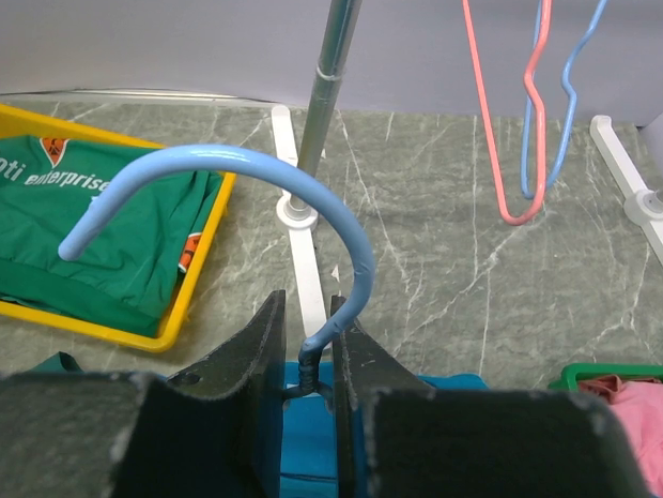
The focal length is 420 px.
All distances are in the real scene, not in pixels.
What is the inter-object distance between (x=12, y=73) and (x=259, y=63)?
1.147 ft

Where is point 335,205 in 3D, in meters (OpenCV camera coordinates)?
(0.001, -0.009, 0.090)

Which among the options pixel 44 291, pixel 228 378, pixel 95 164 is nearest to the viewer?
pixel 228 378

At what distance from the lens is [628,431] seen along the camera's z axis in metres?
0.456

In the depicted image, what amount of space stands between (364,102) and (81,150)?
421 millimetres

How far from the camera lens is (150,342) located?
0.424 metres

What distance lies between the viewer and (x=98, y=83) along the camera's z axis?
624 millimetres

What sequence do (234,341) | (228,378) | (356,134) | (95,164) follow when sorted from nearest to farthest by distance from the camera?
(228,378) < (234,341) < (95,164) < (356,134)

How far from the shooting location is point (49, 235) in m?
0.466

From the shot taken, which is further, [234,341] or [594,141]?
[594,141]

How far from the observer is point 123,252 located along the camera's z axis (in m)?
0.468

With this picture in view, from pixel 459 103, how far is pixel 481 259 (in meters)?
0.282

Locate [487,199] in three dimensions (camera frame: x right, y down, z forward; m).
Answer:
(0.241, -0.076, 0.649)

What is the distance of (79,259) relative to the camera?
462 mm

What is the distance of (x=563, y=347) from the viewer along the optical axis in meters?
0.557

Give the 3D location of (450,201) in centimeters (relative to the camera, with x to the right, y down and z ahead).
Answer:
(18.1, -7.1, 63.6)

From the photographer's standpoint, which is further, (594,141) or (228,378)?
(594,141)

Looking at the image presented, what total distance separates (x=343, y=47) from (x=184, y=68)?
1.239ft

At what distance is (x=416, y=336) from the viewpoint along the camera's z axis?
0.533 meters

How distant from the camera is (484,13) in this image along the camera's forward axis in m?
0.572

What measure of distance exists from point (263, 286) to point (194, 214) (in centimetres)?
12.3

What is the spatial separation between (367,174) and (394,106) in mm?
150

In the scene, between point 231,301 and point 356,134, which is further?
point 356,134
